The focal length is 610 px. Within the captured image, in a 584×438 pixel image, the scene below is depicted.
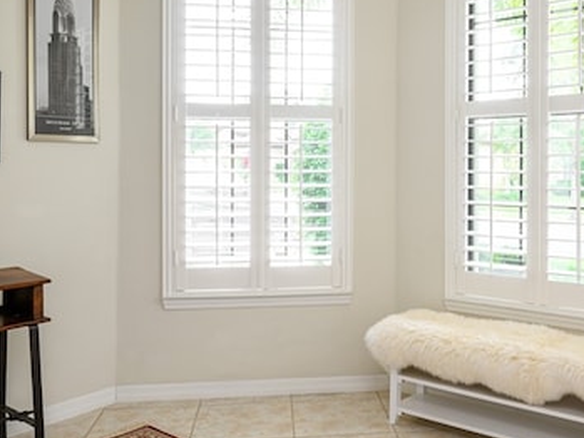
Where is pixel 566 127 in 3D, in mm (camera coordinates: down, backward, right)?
(-431, -2755, 1305)

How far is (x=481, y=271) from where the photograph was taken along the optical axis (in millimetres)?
3134

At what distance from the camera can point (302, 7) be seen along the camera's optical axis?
10.9 feet

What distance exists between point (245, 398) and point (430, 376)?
1.08 m

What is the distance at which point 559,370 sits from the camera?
243 centimetres

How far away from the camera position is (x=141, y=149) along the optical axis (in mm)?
3410

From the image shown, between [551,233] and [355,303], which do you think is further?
[355,303]

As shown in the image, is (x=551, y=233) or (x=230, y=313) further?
(x=230, y=313)

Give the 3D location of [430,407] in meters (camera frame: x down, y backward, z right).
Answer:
(0.92, -3.01, 0.69)

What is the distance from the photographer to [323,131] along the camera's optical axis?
3.41 metres

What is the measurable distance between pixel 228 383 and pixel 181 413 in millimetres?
315

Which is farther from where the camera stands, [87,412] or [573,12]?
[87,412]

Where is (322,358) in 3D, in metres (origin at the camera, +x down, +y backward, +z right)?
(0.79, -3.54, 0.18)

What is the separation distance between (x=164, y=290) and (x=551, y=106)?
2.23 meters

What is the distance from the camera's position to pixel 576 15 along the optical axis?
2.67m

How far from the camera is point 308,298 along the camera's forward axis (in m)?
3.49

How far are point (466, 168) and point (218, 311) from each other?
1.57m

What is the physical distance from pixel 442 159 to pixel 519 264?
698mm

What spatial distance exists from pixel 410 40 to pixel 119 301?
2.16 m

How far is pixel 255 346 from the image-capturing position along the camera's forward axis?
11.5ft

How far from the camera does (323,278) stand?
11.4ft
